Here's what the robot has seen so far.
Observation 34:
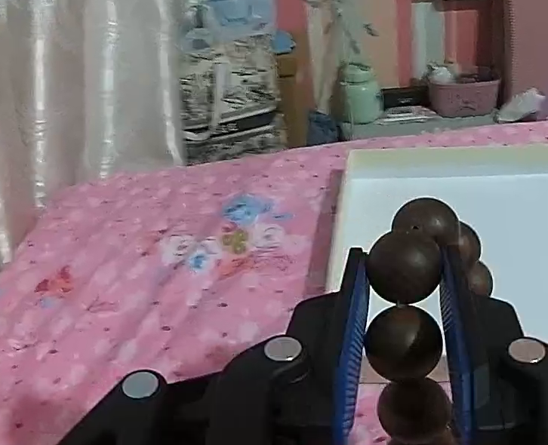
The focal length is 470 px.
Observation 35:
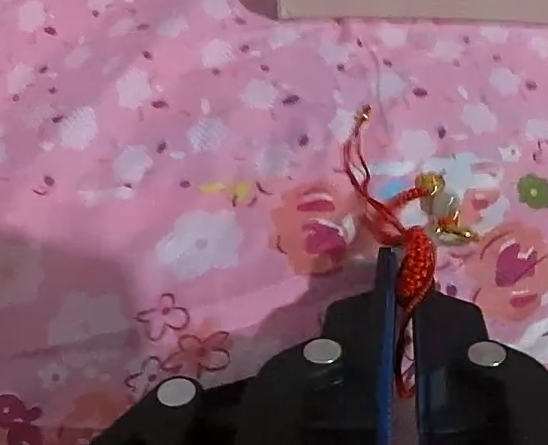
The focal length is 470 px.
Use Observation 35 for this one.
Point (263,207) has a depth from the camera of 15 cm.
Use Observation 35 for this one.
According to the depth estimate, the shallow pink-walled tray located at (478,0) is 19 cm from the camera.
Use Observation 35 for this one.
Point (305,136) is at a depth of 16 cm.
